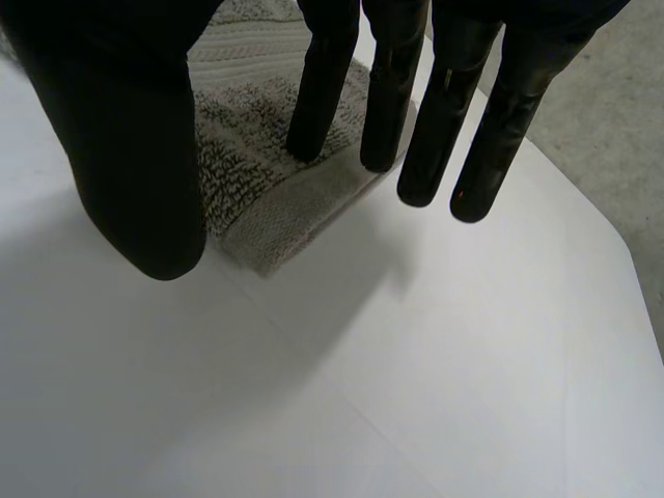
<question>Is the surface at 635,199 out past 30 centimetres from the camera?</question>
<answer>yes</answer>
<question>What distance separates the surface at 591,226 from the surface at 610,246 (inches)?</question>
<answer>1.4 inches</answer>
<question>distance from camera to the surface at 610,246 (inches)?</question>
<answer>19.9 inches</answer>
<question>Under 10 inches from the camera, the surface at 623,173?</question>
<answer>no</answer>
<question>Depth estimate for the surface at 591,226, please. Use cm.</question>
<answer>50.2 centimetres</answer>
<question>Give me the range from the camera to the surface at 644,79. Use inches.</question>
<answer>19.0 inches</answer>
